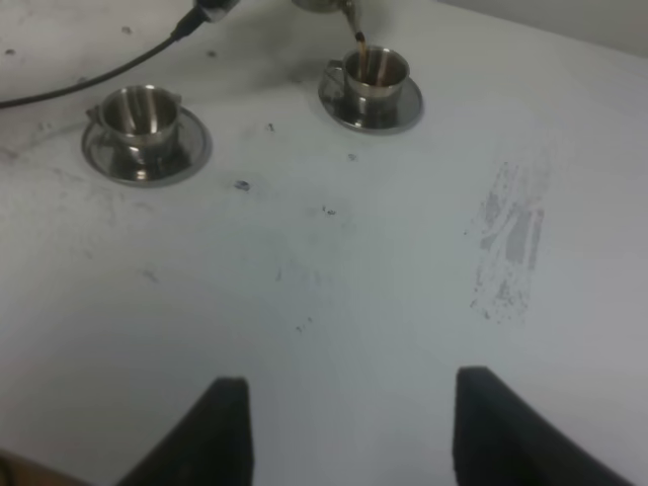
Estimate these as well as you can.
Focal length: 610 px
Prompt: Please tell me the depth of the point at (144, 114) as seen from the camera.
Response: 47.9 cm

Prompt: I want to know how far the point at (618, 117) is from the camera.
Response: 58.5 cm

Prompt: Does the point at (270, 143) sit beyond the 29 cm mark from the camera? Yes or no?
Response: yes

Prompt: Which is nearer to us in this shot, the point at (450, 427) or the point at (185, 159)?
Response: the point at (450, 427)

